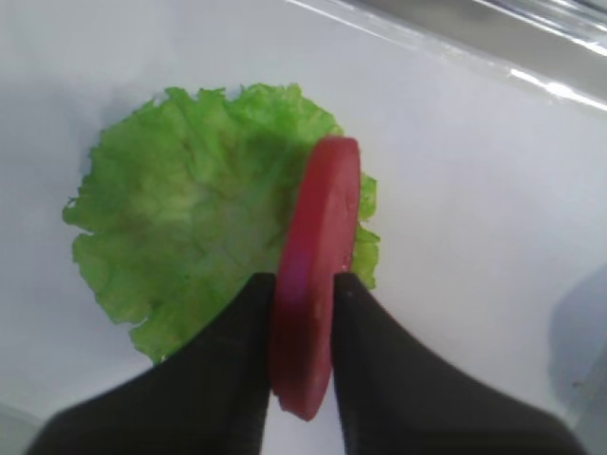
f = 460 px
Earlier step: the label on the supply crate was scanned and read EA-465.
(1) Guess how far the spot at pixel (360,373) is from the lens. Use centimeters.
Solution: Its depth is about 7.8 centimetres.
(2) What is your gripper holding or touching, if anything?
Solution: A red wedge-shaped piece
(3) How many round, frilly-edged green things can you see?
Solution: There is one.
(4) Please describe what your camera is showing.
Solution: Dark gripper fingers are at a red wedge-shaped piece above a frilly green lettuce leaf on a pale surface.
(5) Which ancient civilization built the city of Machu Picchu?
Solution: The Inca
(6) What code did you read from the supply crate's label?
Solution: EA-465
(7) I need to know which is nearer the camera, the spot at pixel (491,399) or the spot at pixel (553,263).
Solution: That's the spot at pixel (491,399).
